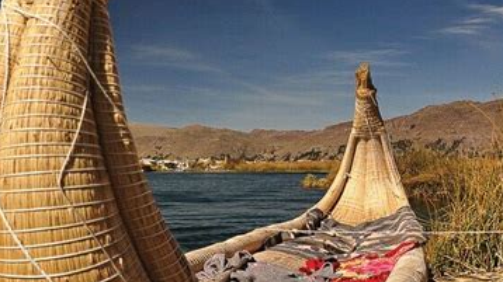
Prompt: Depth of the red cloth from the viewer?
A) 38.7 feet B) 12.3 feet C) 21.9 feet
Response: B) 12.3 feet

